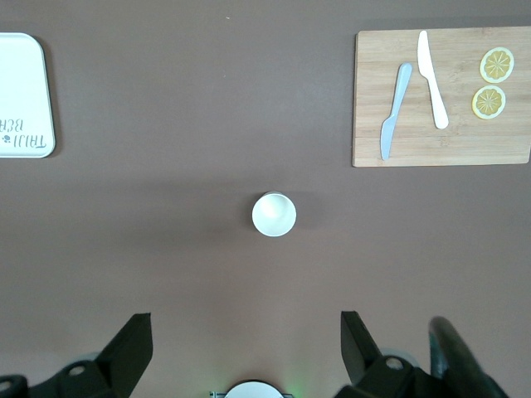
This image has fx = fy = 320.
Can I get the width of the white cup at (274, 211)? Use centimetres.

7.7 cm.

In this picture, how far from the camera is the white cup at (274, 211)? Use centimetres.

59.5 cm.

